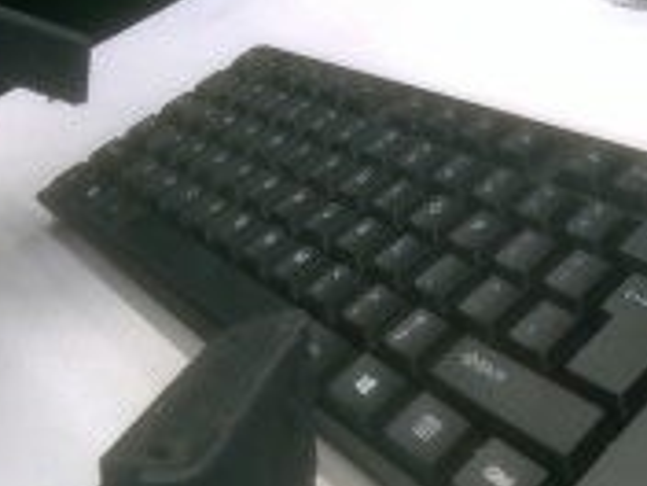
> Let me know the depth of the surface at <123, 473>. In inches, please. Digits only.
3
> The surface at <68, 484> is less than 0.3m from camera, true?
Yes
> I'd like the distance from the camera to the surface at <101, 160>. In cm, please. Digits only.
37
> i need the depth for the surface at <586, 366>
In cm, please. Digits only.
18
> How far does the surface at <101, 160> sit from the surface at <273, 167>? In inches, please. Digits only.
4
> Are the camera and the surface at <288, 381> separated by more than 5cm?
Yes
